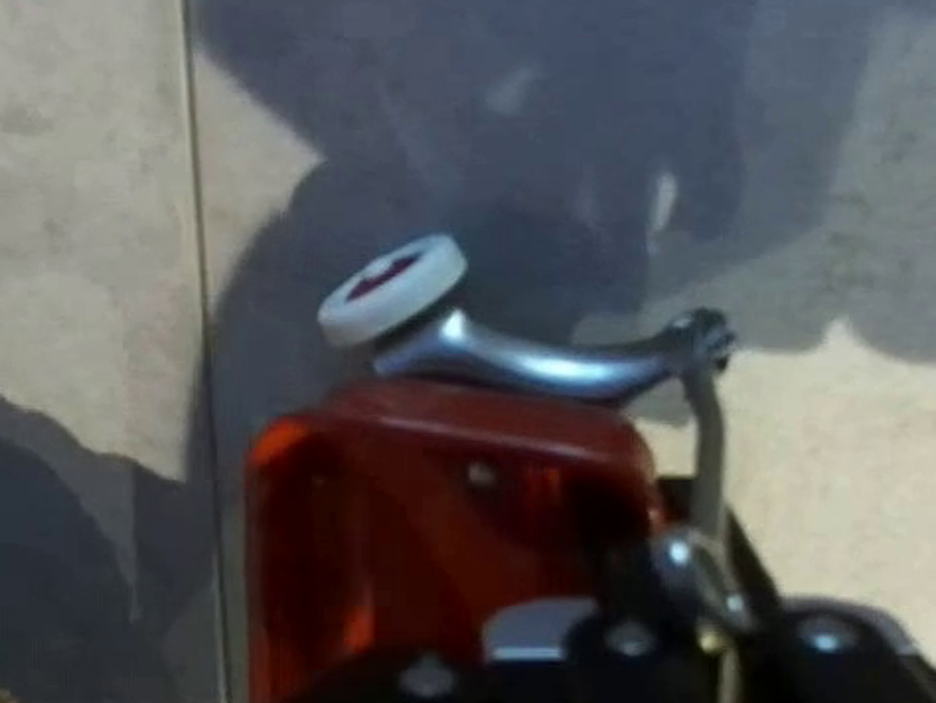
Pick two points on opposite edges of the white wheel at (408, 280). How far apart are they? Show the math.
Physical span: about 1.9 cm
Endpoints: (324, 334), (459, 248)
Span in the image = sqrt((459 - 324)^2 + (334 - 248)^2) = 160 px
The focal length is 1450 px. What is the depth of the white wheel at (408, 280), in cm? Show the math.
Depth = focal length * physical span / span in the image = 1450 * 1.9 / 160 = 17.2 cm
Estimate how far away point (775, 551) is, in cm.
20.1
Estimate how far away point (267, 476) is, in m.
0.162
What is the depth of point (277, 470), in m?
0.162
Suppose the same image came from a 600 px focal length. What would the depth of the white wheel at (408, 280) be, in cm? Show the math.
Depth = focal length * physical span / span in the image = 600 * 1.9 / 160 = 7.1 cm
